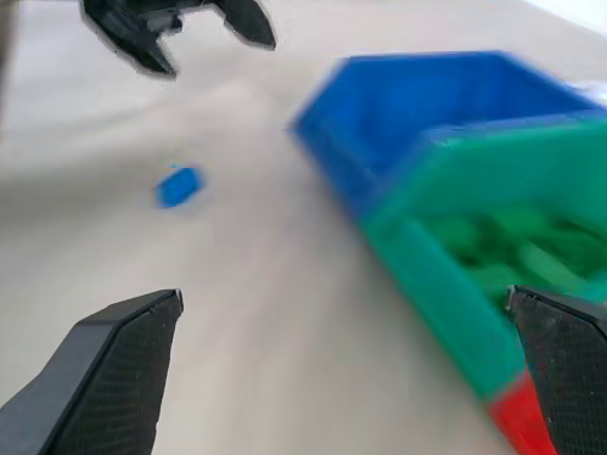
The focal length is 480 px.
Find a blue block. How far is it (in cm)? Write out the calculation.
Position in the image: (186, 180)
Edges: (159, 202), (198, 173)
Size in pixels = sqrt((198 - 159)**2 + (202 - 173)**2) = 49 px
Real size ~ 3.3 cm
Depth = focal length * real size / size in pixels = 480 * 3.3 / 49 = 32.3 cm
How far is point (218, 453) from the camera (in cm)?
19.6
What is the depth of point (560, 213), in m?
0.32
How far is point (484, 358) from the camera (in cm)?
20.2
